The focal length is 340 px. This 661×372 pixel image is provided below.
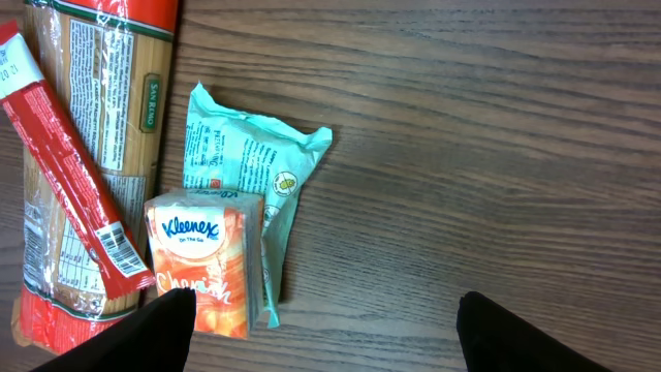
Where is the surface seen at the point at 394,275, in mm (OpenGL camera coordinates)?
(39, -54, -198)

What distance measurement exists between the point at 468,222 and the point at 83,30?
0.740ft

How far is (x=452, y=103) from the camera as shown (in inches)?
6.76

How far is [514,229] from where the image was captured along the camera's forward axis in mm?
178

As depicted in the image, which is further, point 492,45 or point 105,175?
point 105,175

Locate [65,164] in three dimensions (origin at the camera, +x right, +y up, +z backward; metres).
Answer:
(-0.143, 0.011, -0.181)

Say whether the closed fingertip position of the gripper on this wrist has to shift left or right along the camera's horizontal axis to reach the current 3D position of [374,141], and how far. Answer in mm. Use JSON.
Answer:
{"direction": "right", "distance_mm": 26}

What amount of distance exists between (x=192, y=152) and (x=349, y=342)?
0.151m

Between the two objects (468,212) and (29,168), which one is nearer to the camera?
(468,212)

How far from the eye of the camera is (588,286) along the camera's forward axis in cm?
17.6

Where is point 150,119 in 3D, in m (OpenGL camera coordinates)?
(-0.102, 0.038, -0.192)

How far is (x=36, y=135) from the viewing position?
179mm

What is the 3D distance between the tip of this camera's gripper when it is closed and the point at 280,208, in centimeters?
8.4

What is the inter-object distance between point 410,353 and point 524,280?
0.265 ft

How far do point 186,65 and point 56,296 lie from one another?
0.171 metres

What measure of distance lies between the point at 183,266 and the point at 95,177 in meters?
0.078

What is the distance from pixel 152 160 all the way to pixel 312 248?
11.1cm

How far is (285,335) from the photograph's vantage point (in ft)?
0.733

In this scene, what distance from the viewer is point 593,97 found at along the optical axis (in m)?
0.158

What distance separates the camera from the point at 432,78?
0.171 metres

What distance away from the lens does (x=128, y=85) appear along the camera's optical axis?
0.179 metres

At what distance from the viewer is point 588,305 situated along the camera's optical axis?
0.178 m

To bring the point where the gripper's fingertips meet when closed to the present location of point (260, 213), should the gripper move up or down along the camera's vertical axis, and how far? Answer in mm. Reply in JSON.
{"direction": "up", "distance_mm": 20}

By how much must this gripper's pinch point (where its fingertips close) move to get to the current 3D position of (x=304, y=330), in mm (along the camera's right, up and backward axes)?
(-15, -61, -124)

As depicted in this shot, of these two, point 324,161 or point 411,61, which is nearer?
point 411,61
